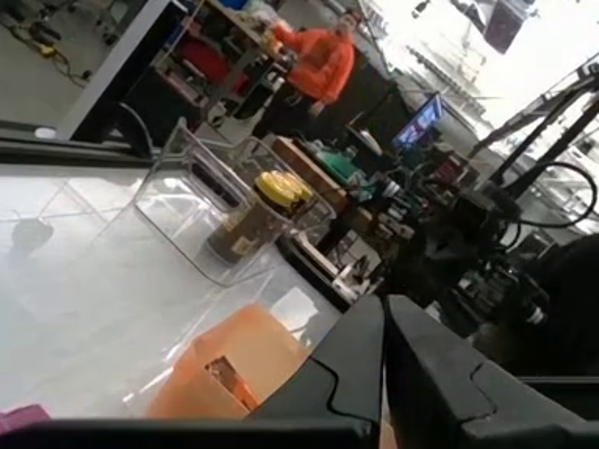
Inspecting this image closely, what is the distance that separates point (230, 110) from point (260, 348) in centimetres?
466.9

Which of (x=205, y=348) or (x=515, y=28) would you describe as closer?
(x=205, y=348)

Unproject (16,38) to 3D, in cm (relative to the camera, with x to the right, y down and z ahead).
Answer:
(-185.1, -122.2, 348.2)

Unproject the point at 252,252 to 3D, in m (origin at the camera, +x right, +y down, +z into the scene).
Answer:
(-0.055, 0.034, 0.620)

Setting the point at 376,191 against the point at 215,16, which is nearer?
the point at 376,191

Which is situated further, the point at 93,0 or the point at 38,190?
the point at 93,0

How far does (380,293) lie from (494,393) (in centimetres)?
70.9

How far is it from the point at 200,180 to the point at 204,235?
17.2 cm

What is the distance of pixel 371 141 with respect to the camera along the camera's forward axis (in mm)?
3294

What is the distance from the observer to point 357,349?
0.077 metres

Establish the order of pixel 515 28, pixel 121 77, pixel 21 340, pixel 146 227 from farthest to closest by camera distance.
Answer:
1. pixel 515 28
2. pixel 121 77
3. pixel 146 227
4. pixel 21 340

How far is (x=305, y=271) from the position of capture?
0.765 meters

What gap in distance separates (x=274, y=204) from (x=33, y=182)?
23.9 centimetres

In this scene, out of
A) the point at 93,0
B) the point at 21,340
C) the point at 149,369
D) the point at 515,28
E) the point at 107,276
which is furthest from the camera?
the point at 93,0

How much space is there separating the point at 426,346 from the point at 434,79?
4590 mm

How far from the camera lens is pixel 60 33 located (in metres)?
4.067

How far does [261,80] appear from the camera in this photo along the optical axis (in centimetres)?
477.7

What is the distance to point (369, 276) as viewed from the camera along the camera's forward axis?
2.978 ft

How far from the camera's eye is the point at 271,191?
1.916 feet

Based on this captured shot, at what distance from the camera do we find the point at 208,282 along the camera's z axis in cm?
54.6

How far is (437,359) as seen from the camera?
0.238 feet

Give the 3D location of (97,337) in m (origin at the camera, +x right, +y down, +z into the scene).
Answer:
(-0.141, 0.079, 0.366)

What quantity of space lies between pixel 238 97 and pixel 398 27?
1.591 m
